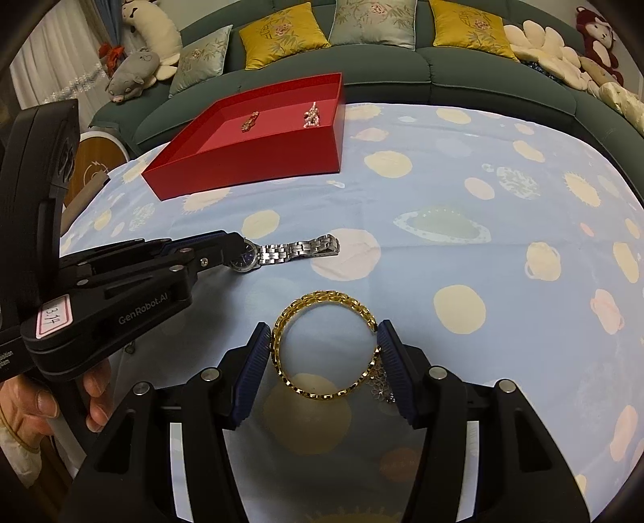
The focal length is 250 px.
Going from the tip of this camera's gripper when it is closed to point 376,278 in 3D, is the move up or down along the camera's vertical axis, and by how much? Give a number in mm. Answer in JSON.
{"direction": "up", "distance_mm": 26}

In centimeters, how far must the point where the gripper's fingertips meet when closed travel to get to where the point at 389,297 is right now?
4.4

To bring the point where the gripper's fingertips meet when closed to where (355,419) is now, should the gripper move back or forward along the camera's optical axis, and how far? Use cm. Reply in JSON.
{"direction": "back", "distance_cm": 2.2}

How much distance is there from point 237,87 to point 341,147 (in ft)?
2.812

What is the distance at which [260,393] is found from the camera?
0.123 metres

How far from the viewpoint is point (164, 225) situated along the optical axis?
0.780ft

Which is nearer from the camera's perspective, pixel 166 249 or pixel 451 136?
pixel 166 249

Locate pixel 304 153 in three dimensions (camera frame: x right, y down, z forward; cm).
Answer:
(-1.6, -9.7, 20.9)

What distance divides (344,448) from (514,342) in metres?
0.113

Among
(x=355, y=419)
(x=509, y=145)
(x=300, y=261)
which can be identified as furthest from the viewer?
(x=509, y=145)

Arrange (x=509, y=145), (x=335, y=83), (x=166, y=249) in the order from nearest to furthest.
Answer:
(x=166, y=249) < (x=509, y=145) < (x=335, y=83)

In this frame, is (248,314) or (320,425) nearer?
(320,425)

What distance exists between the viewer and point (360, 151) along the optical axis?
239 mm

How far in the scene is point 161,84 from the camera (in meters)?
0.977

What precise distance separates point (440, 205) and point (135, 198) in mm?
423

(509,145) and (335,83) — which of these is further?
(335,83)

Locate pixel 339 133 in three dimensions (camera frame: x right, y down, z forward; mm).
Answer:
(17, -126, 222)

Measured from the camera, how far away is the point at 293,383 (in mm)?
124

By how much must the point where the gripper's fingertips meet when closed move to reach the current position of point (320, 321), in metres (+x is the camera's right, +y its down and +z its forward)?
(-0.002, -0.001, 0.014)

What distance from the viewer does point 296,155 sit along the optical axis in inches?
8.31

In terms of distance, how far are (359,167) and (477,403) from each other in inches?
8.39

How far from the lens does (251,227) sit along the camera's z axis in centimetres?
20.2

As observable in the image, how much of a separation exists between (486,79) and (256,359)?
98.9 cm

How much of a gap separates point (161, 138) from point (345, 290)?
125.7 centimetres

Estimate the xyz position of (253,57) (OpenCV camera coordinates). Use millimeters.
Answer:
(-333, -987, 867)

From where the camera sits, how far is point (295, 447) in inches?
4.03

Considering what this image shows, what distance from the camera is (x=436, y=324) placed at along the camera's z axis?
127 mm
